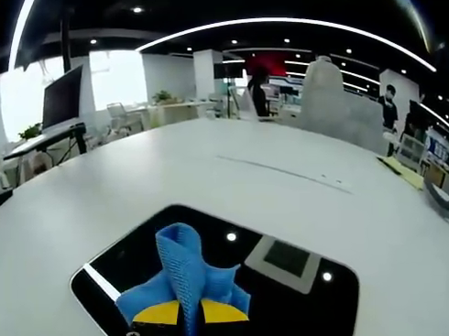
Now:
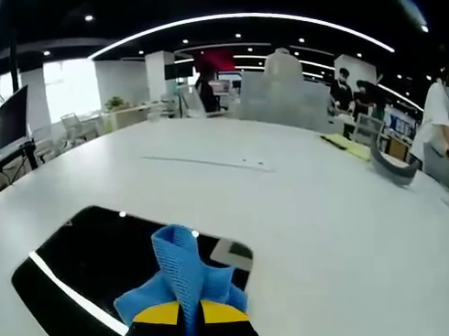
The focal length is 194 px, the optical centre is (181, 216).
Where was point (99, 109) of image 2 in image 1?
[145, 101]
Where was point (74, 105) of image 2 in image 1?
[120, 95]
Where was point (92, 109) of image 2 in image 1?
[138, 101]
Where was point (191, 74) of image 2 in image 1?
[240, 76]
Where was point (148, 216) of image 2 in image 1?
[249, 224]
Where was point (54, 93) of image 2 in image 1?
[100, 82]
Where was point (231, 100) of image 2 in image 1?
[280, 106]
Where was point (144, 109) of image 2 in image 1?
[192, 106]
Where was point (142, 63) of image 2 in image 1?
[190, 60]
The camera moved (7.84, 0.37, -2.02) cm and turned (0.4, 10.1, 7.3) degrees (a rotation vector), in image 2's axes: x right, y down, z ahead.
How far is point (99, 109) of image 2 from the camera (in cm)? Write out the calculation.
Same point in image 1: (145, 101)
Lens distortion: too large to triangulate
Depth by eye ≈ 445.7 cm
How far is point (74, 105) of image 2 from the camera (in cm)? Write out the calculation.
Same point in image 1: (120, 95)
Lens distortion: too large to triangulate
Depth by eye ≈ 382.5 cm
